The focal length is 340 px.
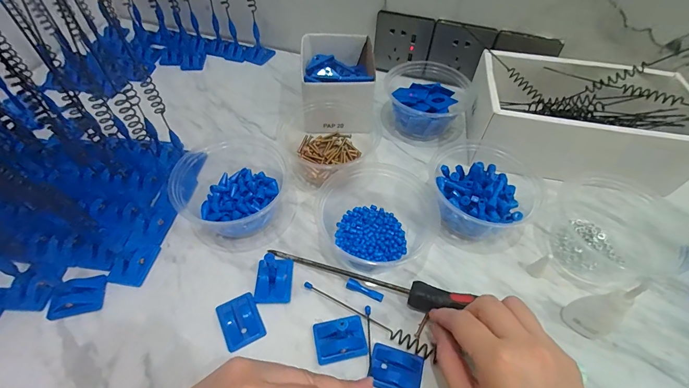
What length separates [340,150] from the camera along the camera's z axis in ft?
1.416

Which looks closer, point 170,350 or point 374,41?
point 170,350

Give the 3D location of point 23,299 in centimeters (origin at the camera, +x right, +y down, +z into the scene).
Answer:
(-29.4, 9.6, 31.1)

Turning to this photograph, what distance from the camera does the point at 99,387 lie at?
0.277m

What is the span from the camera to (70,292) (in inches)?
12.13

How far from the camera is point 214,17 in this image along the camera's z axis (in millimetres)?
547

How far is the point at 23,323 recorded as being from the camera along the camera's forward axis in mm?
307

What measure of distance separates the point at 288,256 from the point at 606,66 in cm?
44.3

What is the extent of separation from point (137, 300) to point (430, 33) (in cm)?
49.2

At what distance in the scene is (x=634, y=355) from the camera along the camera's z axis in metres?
0.305

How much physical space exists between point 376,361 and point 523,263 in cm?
18.8

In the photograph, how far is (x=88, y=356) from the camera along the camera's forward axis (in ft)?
0.955

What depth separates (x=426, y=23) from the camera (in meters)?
0.485

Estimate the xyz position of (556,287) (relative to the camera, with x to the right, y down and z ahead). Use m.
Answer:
(0.213, 0.094, 0.341)

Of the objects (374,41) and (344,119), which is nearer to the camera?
(344,119)

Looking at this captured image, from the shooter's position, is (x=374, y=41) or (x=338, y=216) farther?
(x=374, y=41)

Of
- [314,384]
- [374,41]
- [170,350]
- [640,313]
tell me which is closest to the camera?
[314,384]

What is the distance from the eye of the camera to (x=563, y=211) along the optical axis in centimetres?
38.6

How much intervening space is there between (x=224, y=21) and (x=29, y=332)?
18.54 inches

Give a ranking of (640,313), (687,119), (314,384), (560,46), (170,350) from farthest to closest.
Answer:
(560,46), (687,119), (640,313), (170,350), (314,384)

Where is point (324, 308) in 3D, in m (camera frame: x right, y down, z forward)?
(-0.019, 0.108, 0.321)

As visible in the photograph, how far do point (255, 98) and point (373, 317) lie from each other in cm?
36.0

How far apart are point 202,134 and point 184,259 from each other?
188 millimetres
